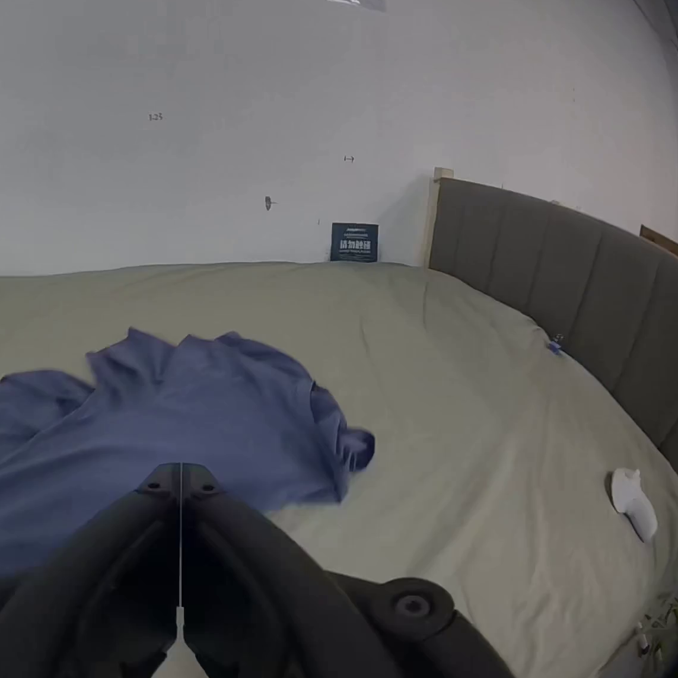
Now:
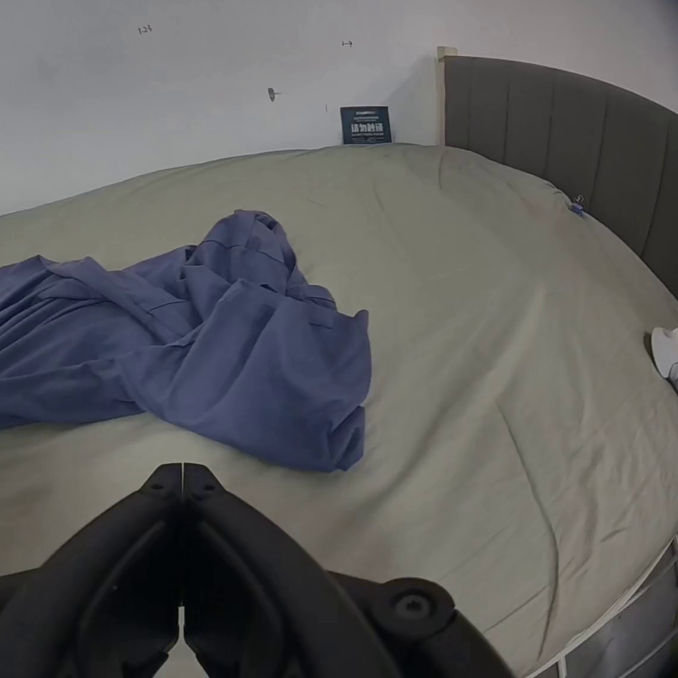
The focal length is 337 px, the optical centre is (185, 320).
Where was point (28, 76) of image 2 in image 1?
[34, 140]
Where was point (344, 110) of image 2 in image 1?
[336, 226]
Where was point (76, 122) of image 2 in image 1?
[73, 199]
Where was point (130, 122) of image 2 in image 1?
[125, 210]
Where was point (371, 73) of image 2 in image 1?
[367, 191]
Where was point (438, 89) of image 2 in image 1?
[429, 210]
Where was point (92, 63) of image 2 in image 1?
[99, 142]
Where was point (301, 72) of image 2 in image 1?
[301, 184]
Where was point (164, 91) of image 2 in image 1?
[164, 184]
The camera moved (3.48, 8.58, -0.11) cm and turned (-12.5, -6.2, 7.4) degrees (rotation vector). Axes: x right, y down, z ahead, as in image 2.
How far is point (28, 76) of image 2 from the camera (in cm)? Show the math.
In image 1: (34, 140)
Lens distortion: too large to triangulate
Estimated depth ≈ 84.7 cm
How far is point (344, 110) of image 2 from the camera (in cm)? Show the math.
In image 1: (336, 226)
Lens distortion: too large to triangulate
Estimated depth ≈ 87.1 cm
